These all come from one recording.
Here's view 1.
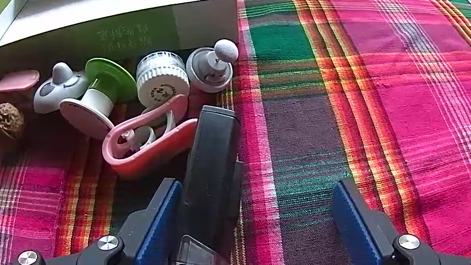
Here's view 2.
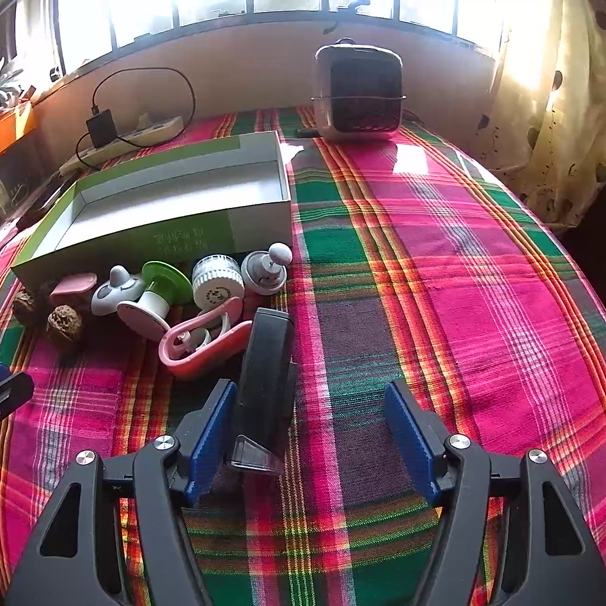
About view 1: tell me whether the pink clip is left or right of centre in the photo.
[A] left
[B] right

A

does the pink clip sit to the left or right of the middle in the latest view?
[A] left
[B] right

A

